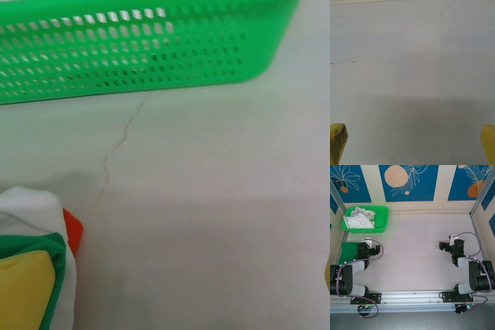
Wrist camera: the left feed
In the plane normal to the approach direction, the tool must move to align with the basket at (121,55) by 0.046 m left and 0.057 m up.
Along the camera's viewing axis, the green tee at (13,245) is 0.101 m out.
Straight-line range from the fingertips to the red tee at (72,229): 0.094 m.
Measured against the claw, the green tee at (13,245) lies left.
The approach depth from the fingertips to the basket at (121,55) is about 0.133 m.
